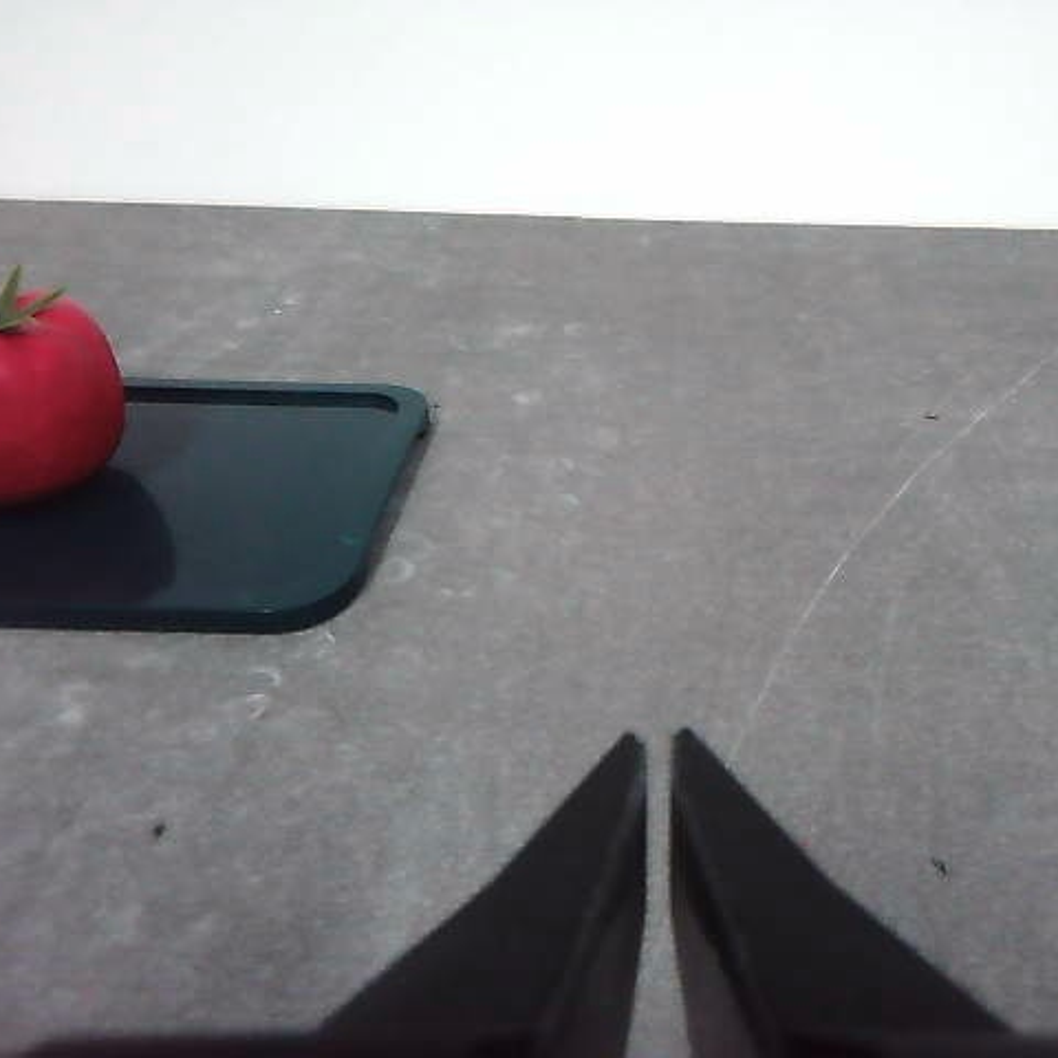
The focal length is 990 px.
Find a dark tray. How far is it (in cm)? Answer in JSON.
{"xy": [234, 512], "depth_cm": 36.7}
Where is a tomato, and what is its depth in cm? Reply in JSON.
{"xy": [25, 375], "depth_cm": 33.4}
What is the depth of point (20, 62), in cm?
62.4
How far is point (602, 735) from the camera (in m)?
0.285
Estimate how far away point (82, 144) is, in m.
0.652
